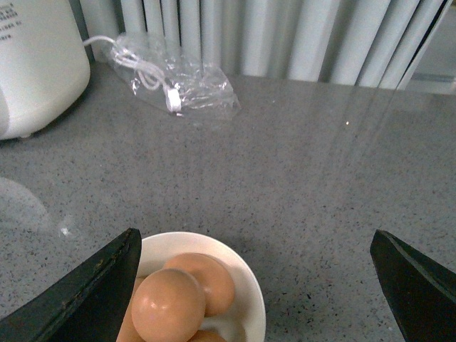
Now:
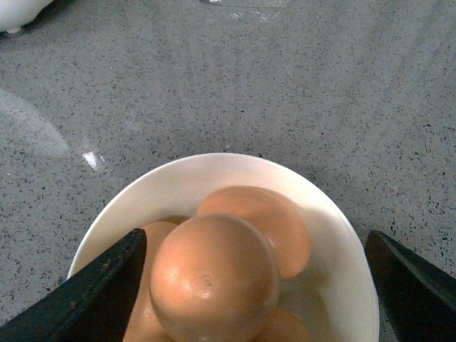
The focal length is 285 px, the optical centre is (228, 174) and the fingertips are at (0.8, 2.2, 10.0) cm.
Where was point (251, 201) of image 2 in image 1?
[196, 262]
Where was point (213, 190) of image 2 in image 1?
[173, 256]
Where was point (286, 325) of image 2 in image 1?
[214, 341]
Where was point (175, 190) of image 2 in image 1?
[147, 256]
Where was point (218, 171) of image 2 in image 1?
[176, 243]
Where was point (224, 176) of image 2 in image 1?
[181, 246]
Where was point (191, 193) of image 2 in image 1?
[158, 258]
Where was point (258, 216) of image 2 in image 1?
[200, 272]
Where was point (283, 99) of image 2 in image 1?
[226, 189]
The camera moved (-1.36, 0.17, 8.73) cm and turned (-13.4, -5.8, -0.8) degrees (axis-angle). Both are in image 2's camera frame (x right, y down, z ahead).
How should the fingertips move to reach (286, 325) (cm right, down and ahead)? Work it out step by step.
Match in image 1: (214, 341)
Lens distortion: small
Without the rotation = (214, 341) rotated by (13.4, 5.8, 0.8) degrees = (241, 261)
Parallax in y = 261 − 325 = -64 px
Pixels from centre = 261 − 174 = 87 px
Depth = (focal length × move down − pixels from centre × move ahead) / parallax = (285 × 0.17 − 87 × 8.73) / (-64) = (48.45 − 759.51) / (-64) = -711.06 / (-64) = 11.1 cm
Right of the camera = (x − centre x) × depth / focal length = (286 − 228) × 11.1 / 285 = 2.3 cm
Down from the camera = (y − centre y) × depth / focal length = (325 − 174) × 11.1 / 285 = 5.9 cm
Offset = (right, down, depth) − fingertips = (2.3, 5.9, 11.1) − (0.8, 2.2, 10.0) = (1.5, 3.7, 1.1) cm
Would closing now pinch that exact spot? no
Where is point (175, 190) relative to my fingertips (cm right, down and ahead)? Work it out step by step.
Match in image 1: (147, 256)
Lens distortion: small
Without the rotation = (147, 256) rotated by (13.4, 5.8, 0.8) degrees = (179, 185)
Parallax in y = 185 − 190 = -5 px, too small to triangulate
Estimated depth ≈ 13.8 cm
Right of the camera = (x − centre x) × depth / focal length = (175 − 228) × 13.8 / 285 = -2.6 cm
Down from the camera = (y − centre y) × depth / focal length = (190 − 174) × 13.8 / 285 = 0.8 cm
Offset = (right, down, depth) − fingertips = (-2.6, 0.8, 13.8) − (0.8, 2.2, 10.0) = (-3.4, -1.4, 3.8) cm
Would closing now pinch that exact spot? no
